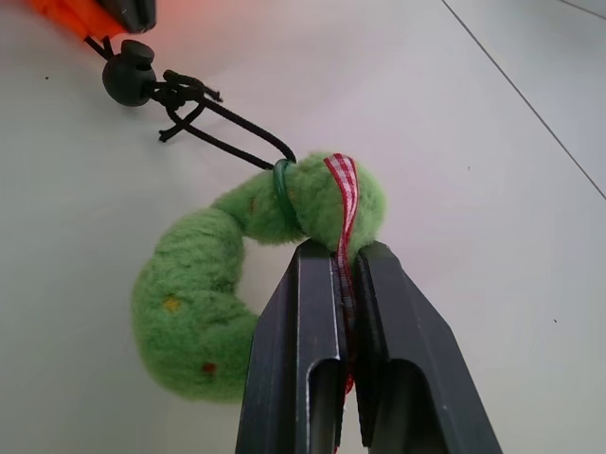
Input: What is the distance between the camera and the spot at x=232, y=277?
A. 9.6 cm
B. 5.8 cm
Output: A. 9.6 cm
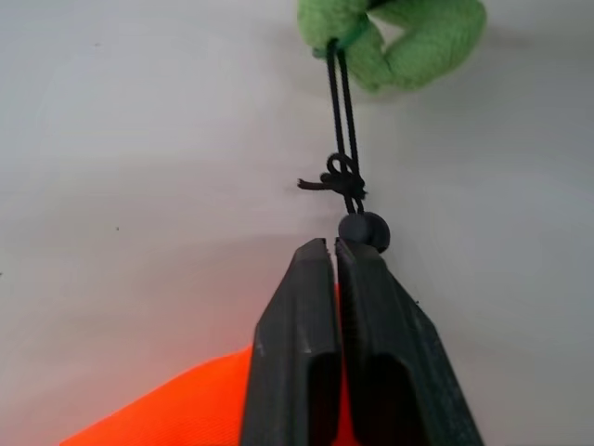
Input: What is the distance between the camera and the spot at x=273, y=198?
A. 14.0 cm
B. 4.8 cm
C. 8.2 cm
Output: A. 14.0 cm
